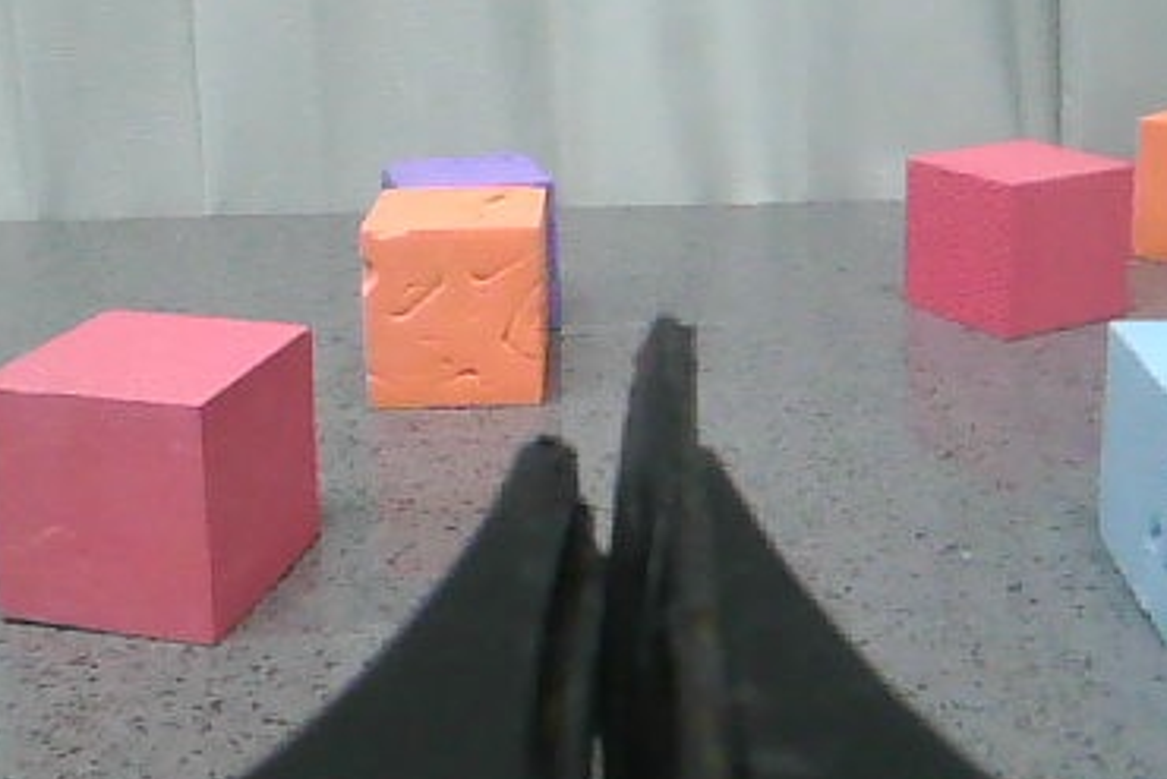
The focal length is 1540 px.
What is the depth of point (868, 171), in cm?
80.3
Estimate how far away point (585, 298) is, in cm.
64.3
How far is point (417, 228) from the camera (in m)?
0.51
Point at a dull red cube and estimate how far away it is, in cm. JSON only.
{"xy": [149, 436], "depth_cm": 36.2}
